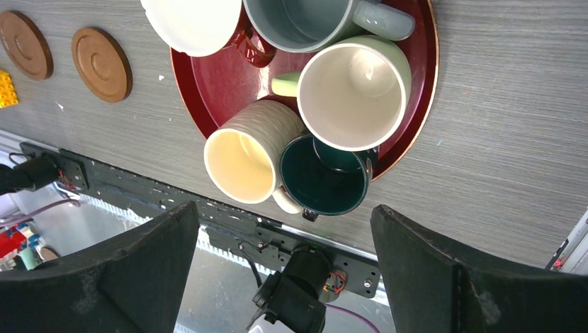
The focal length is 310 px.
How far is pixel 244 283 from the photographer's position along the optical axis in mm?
589

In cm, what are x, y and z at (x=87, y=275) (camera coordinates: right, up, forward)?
(-4.5, -2.4, 6.5)

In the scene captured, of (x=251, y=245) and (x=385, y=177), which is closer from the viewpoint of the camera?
(x=385, y=177)

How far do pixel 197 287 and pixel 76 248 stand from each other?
44.3 centimetres

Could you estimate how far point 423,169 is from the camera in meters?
0.341

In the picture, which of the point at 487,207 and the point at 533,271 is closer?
the point at 533,271

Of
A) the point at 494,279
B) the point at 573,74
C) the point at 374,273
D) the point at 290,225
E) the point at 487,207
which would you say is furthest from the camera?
the point at 290,225

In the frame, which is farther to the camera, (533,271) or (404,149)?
(404,149)

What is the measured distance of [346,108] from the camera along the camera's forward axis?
27.6 centimetres

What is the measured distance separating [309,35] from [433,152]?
17.8cm

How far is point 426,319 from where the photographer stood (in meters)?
0.090

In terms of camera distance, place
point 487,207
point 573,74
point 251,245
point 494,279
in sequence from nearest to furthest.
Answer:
point 494,279 → point 573,74 → point 487,207 → point 251,245

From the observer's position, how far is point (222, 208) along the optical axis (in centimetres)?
51.0

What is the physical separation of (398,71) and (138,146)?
0.466 metres

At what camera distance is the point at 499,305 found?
59 millimetres

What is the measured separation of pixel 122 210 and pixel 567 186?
0.717 metres

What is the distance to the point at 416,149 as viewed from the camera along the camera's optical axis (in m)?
0.333

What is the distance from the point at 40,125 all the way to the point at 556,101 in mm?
837

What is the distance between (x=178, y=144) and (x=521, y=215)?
0.460m

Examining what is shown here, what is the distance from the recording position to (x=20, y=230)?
2.899 feet

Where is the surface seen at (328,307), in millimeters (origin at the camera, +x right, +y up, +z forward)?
(59, -242, 520)

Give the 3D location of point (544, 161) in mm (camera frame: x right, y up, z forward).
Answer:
(237, 4, 290)

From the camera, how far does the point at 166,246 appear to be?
10.7 cm
